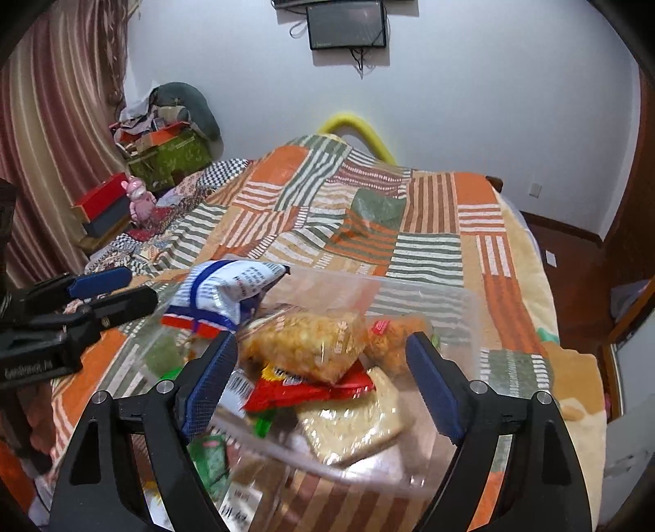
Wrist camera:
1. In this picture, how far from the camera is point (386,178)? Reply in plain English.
Point (386,178) has a depth from the camera of 0.642 meters.
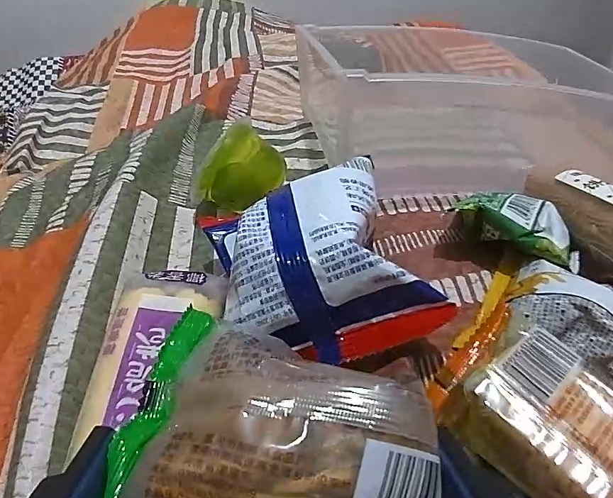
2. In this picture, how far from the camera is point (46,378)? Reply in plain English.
Point (46,378) has a depth from the camera of 0.138 meters.
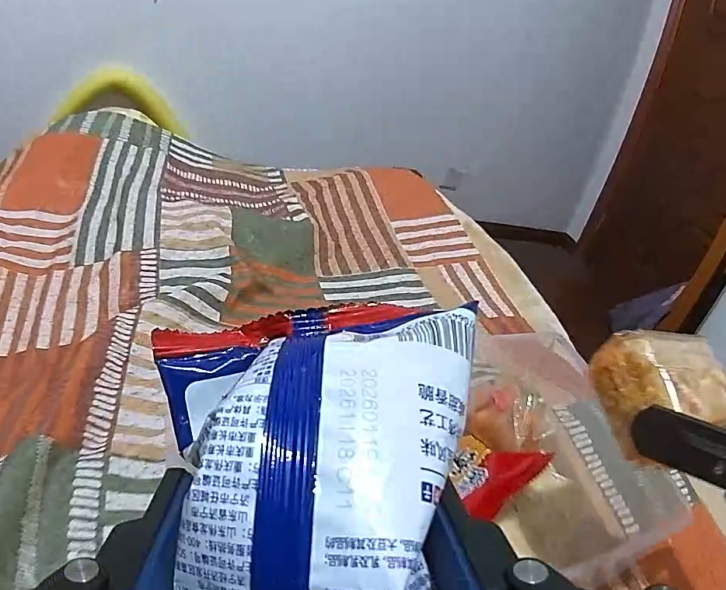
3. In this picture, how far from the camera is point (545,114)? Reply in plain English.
Point (545,114) has a depth from the camera of 1.831 meters.
